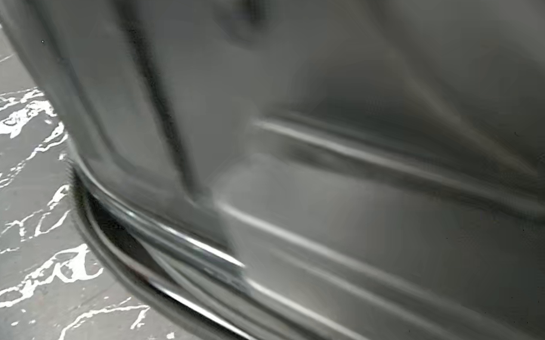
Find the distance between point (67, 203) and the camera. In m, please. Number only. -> 0.270
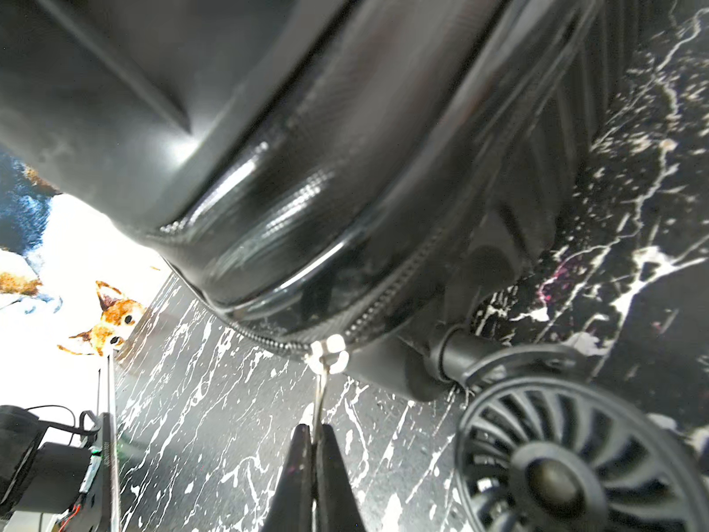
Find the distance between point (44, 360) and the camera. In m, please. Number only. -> 0.509
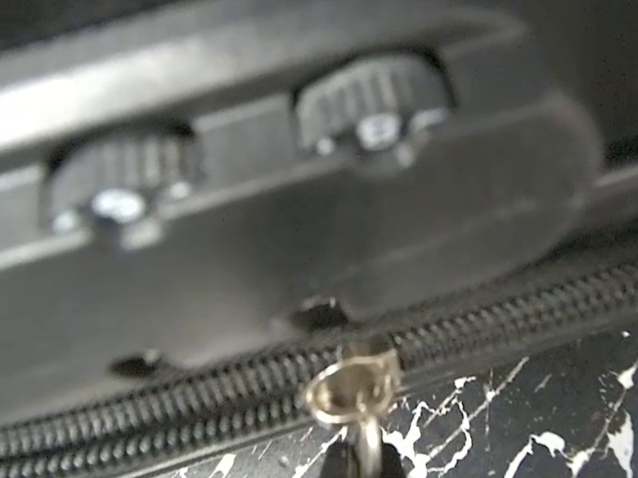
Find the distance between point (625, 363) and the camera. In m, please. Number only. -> 0.168
